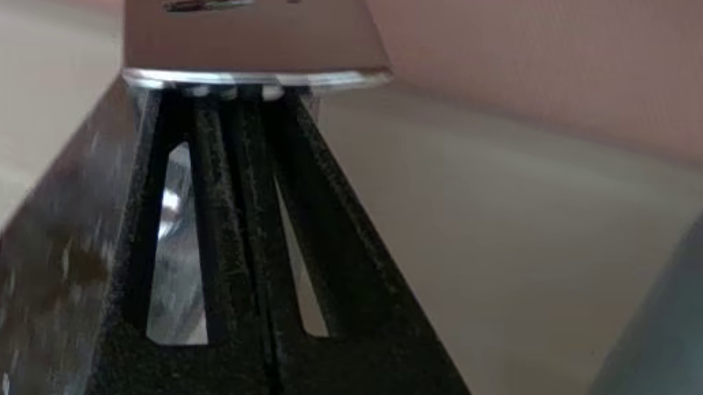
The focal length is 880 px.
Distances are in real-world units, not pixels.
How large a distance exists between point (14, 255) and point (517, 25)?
139 mm

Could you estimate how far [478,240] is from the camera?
267mm

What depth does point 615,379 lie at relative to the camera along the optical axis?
189 millimetres

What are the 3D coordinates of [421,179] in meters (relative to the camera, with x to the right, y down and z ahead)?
(0.018, -0.006, 0.258)

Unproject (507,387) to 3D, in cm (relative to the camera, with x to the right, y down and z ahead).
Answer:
(4.4, 5.6, 28.6)

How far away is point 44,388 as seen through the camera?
143mm

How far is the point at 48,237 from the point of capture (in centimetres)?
16.2

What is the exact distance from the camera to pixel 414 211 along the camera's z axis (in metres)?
0.266

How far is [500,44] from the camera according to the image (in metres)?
0.237

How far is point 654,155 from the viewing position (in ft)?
0.814

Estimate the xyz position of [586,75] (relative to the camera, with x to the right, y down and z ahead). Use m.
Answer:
(0.058, -0.031, 0.237)

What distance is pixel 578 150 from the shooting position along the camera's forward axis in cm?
24.7

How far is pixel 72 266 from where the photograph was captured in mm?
160
